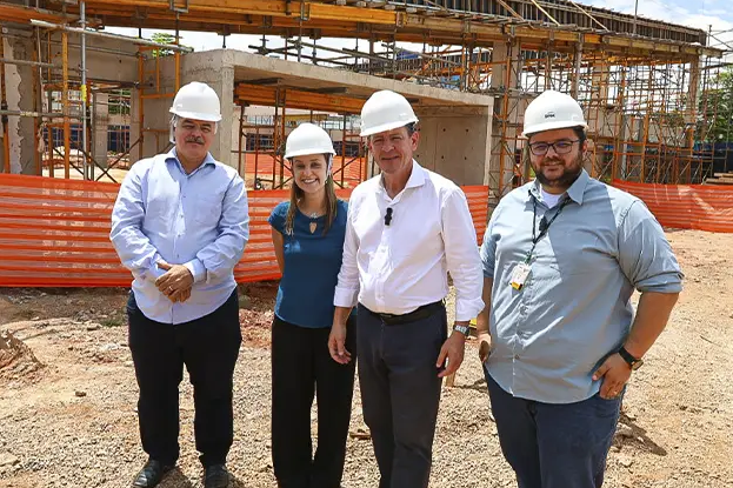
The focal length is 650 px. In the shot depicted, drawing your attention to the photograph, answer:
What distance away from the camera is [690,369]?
20.1 ft

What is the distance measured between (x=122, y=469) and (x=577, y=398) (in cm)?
261

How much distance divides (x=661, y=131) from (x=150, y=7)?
20.9 meters

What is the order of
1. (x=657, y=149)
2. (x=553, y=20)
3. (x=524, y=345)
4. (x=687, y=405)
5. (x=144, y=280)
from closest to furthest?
(x=524, y=345) → (x=144, y=280) → (x=687, y=405) → (x=553, y=20) → (x=657, y=149)

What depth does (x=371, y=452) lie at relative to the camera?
4058 mm

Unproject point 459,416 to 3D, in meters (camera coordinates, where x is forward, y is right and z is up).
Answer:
(4.65, 0.66, -1.21)

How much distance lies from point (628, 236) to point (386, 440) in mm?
1379

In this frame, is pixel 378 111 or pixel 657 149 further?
pixel 657 149

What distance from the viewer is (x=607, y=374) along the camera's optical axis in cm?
233

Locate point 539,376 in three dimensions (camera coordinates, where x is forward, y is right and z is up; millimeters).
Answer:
(2419, 638, -486)

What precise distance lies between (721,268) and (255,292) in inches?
355

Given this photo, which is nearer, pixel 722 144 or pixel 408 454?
pixel 408 454

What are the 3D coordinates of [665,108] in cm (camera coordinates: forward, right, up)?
(2588, 1209, 549)

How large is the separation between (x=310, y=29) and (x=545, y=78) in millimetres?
8150

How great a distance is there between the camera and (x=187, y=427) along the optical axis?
430cm

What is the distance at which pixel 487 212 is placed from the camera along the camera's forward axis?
49.5 ft

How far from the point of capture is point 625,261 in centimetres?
230

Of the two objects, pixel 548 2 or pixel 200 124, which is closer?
pixel 200 124

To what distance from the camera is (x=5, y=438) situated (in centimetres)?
410

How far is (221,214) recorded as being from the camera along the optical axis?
11.1 feet

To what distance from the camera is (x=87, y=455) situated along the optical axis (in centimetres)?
387

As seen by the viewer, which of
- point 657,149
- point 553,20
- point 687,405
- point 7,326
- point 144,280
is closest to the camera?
point 144,280

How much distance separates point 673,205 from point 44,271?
1733 cm
